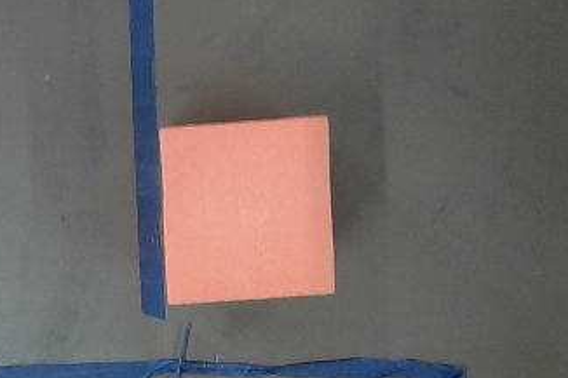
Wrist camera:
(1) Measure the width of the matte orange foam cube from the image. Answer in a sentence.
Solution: My estimate is 5.7 cm.
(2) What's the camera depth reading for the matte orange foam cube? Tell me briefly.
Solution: 28.0 cm, roughly.
